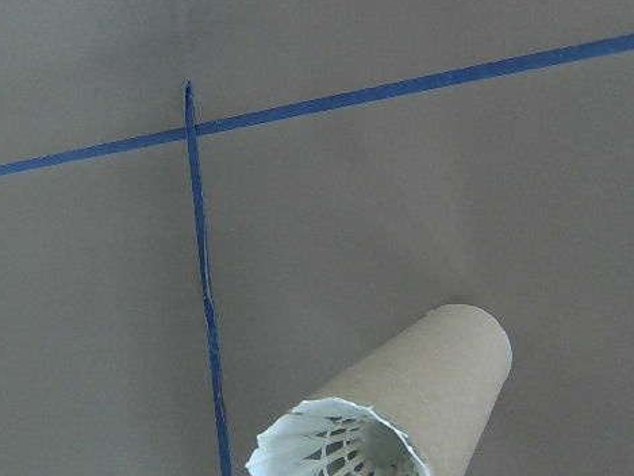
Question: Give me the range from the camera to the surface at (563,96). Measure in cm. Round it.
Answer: about 40 centimetres

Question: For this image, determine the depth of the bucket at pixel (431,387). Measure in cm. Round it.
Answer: about 26 centimetres

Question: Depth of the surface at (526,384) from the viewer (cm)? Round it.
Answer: about 42 centimetres

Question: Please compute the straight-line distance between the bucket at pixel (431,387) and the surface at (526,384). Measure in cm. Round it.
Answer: about 18 centimetres

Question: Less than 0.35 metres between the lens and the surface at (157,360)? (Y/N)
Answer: N

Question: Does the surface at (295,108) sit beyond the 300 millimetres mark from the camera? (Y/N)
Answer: Y

